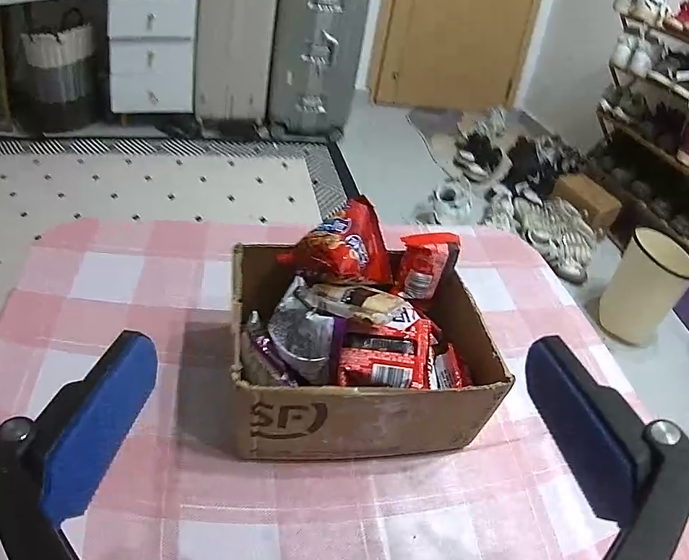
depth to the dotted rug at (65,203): 1.6 metres
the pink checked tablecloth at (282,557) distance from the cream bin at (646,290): 1.6 metres
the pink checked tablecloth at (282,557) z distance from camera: 0.3 metres
